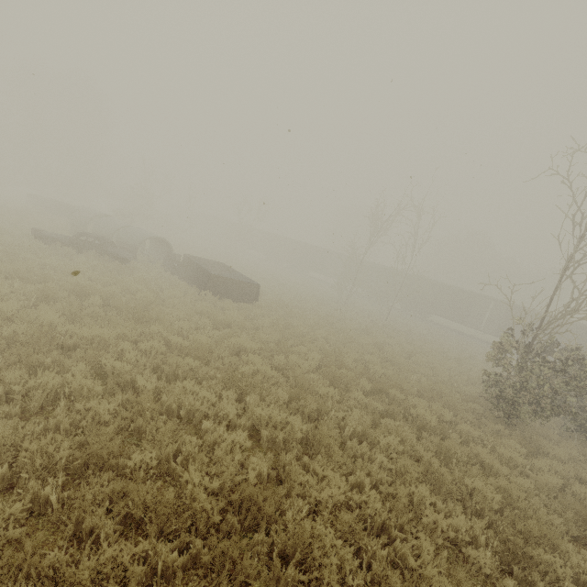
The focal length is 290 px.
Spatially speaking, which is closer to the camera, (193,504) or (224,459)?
(193,504)

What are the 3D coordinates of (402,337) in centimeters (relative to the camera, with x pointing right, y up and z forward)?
(723, -296, 1953)

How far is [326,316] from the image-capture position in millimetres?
18953

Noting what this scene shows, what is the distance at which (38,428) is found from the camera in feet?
13.9

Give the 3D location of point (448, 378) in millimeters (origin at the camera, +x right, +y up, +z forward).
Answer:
(7333, -4002, 13844)

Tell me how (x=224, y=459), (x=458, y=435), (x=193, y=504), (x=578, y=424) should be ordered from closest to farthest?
(x=193, y=504)
(x=224, y=459)
(x=458, y=435)
(x=578, y=424)

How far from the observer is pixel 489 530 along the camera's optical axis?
4.93 meters

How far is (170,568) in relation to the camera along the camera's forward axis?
3184 mm

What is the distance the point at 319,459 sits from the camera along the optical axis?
5488 millimetres

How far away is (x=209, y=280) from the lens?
48.9 ft

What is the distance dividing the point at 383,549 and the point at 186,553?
2.84 metres

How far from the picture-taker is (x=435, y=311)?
3428 cm

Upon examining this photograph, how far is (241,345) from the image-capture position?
990 cm

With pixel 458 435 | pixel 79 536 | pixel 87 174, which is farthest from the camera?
pixel 87 174

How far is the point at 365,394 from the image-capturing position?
9.88 m

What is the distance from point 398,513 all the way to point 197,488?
3213mm

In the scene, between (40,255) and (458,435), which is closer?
(458,435)

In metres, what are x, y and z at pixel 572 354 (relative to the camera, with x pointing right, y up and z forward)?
(8.79, -1.92, 9.23)

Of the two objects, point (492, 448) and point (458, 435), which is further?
point (458, 435)

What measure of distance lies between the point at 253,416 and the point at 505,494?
542cm

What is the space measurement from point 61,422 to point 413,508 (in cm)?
596
